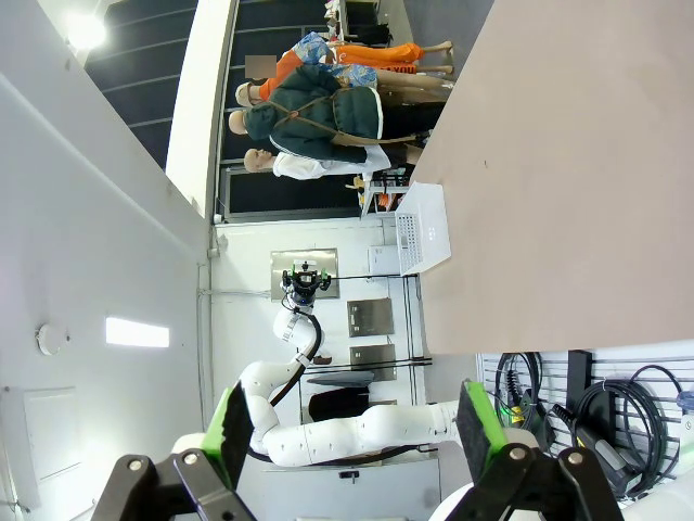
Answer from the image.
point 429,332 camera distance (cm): 119.6
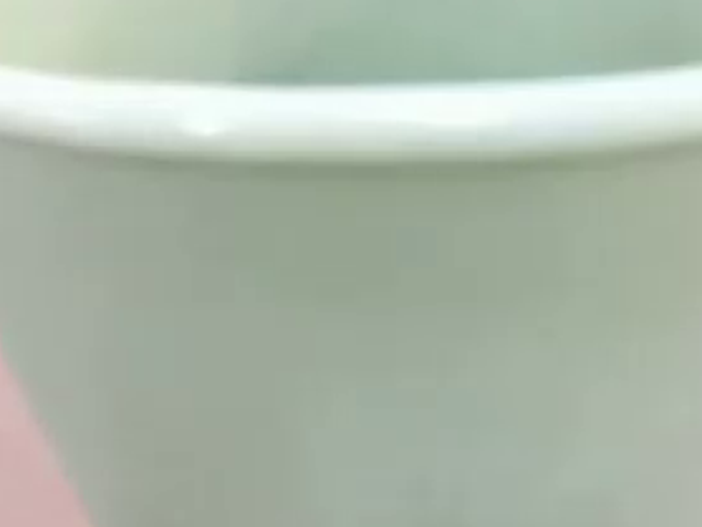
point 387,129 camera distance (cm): 4.2
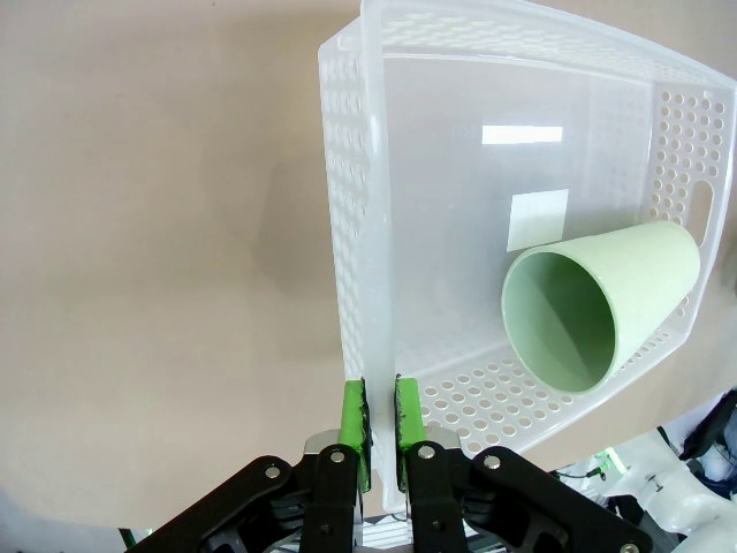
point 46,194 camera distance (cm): 19.1
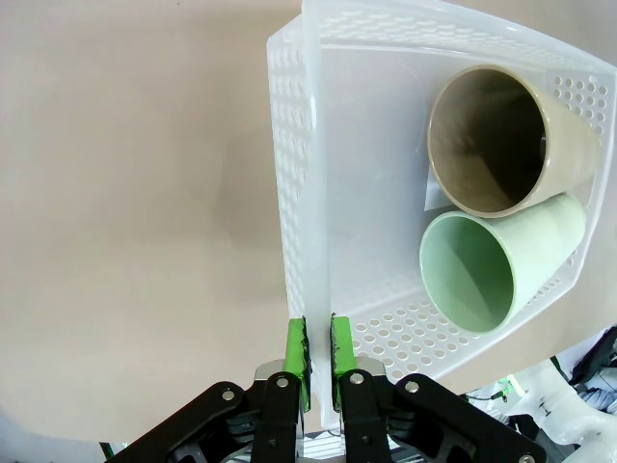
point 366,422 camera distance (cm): 8.0
